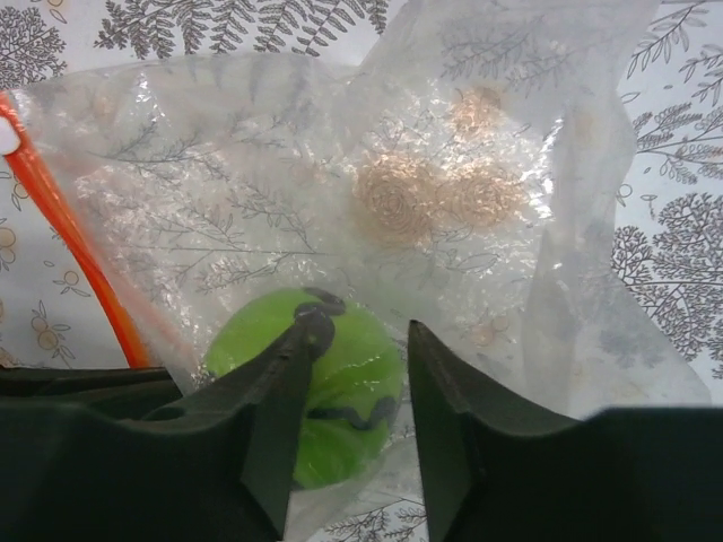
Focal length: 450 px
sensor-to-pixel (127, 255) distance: 23.3 centimeters
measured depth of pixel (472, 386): 9.2 centimeters
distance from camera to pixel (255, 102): 20.9 centimeters
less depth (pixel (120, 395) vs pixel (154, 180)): Pixel (120, 395)
